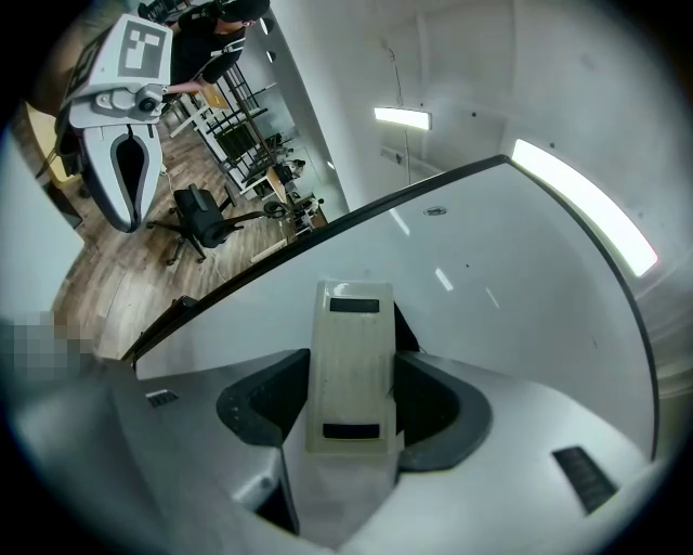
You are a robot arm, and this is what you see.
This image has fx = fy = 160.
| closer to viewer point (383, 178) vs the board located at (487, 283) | the board located at (487, 283) |
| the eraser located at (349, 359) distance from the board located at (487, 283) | 13.6 cm |
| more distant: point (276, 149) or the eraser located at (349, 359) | point (276, 149) |
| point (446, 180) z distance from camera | 18.6 cm |
